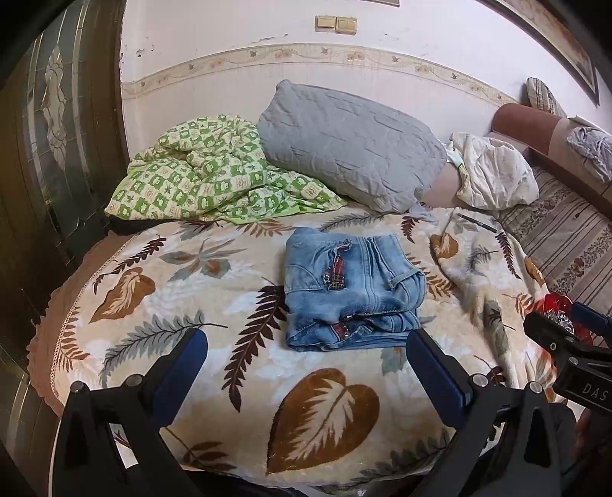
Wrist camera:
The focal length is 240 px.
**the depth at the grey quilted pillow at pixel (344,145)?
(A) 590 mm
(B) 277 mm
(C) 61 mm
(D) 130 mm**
A

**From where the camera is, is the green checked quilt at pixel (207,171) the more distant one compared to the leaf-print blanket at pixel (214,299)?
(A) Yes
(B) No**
A

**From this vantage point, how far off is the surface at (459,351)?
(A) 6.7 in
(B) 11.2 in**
B

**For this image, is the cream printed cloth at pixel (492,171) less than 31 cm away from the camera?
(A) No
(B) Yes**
A

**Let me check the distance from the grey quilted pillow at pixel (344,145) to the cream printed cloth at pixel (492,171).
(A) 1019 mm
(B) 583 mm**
B

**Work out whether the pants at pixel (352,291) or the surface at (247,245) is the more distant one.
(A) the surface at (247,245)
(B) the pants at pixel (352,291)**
A

